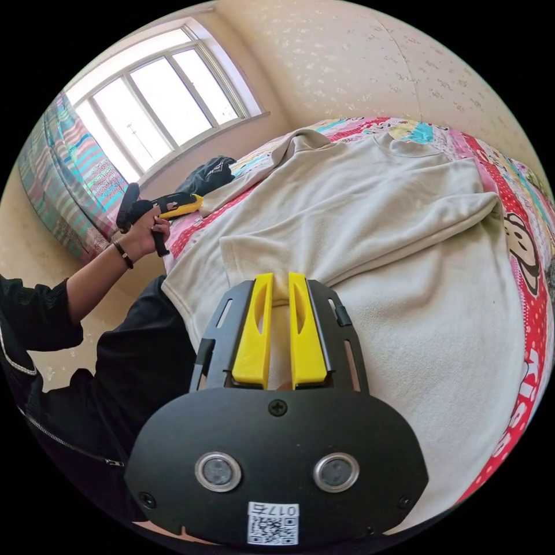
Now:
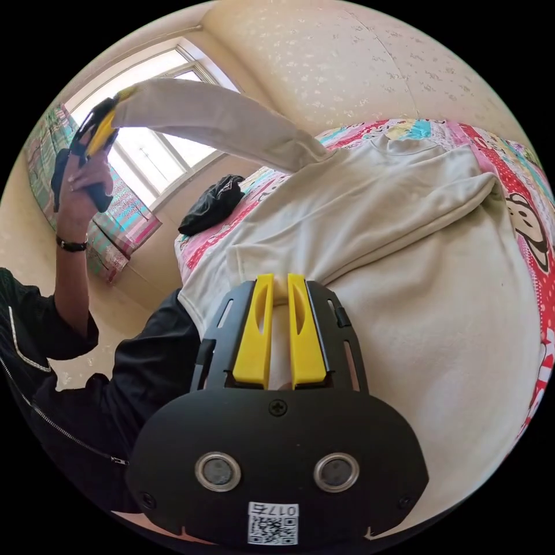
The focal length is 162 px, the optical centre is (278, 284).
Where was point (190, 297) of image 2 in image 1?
[176, 288]
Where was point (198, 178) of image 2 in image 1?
[185, 157]
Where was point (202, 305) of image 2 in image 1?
[190, 298]
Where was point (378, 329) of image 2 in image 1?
[381, 338]
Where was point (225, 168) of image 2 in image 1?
[216, 149]
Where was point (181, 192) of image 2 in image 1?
[167, 171]
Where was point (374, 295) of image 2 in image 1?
[377, 303]
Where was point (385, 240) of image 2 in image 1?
[390, 246]
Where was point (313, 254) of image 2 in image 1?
[314, 253]
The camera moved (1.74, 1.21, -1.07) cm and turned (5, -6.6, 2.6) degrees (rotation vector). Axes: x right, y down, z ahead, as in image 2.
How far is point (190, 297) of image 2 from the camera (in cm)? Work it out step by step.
Match in image 1: (176, 288)
Lens distortion: too large to triangulate
Depth by eye: about 27.1 cm
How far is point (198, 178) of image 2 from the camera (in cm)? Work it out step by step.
Match in image 1: (185, 157)
Lens distortion: too large to triangulate
Depth by eye: about 110.9 cm
